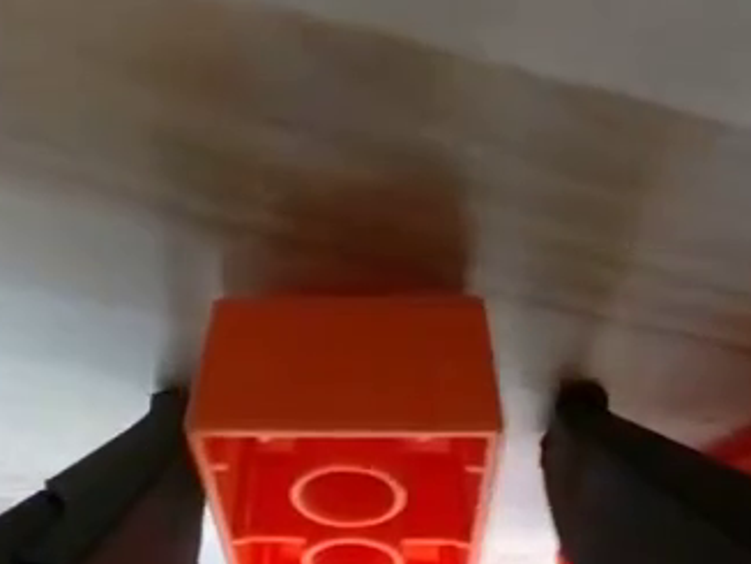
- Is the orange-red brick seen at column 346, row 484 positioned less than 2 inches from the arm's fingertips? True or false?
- True
